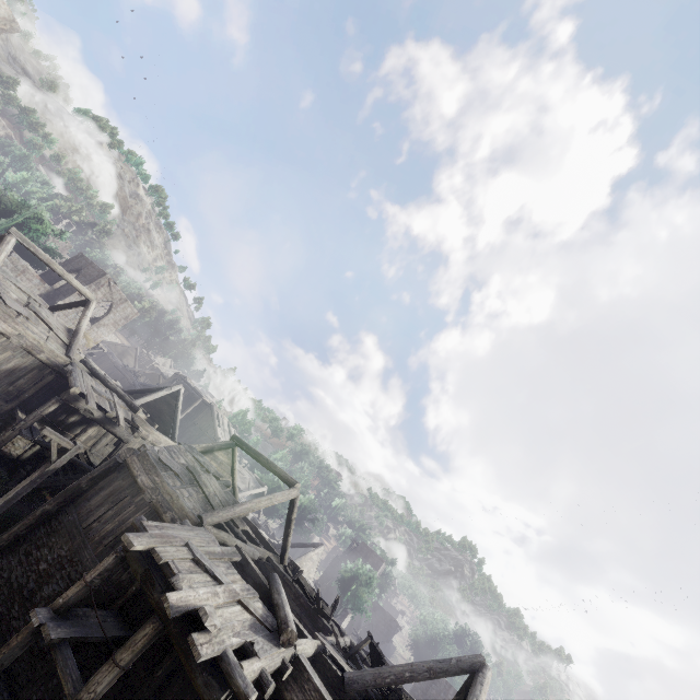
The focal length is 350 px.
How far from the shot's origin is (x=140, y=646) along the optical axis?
7914mm

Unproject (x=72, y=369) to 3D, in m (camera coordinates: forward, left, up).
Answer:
(18.02, 14.27, -0.99)

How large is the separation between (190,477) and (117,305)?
31.2 metres

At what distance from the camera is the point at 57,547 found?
12.0 metres

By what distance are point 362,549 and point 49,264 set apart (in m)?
49.9

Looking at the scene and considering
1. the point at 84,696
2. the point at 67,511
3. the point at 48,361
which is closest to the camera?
the point at 84,696

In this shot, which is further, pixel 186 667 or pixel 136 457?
pixel 136 457

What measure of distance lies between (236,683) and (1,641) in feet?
29.3

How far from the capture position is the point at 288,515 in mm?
16734

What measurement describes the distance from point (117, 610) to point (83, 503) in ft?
14.5

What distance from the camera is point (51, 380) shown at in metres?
17.9

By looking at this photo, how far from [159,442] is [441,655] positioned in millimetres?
52806

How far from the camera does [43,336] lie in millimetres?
17500

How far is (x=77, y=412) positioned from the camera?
755 inches

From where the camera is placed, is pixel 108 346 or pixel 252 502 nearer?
pixel 252 502

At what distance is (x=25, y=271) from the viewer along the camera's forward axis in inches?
1213

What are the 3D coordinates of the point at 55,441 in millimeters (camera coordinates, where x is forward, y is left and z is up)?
(11852, 9981, -3093)

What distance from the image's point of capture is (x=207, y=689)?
7.24m

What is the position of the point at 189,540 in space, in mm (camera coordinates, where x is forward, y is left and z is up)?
(10047, 4600, -5479)

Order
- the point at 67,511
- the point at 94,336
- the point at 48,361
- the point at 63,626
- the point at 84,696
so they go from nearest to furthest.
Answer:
the point at 84,696 < the point at 63,626 < the point at 67,511 < the point at 48,361 < the point at 94,336

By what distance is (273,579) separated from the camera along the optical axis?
12609 millimetres

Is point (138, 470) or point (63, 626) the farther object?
point (138, 470)

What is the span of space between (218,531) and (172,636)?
473cm
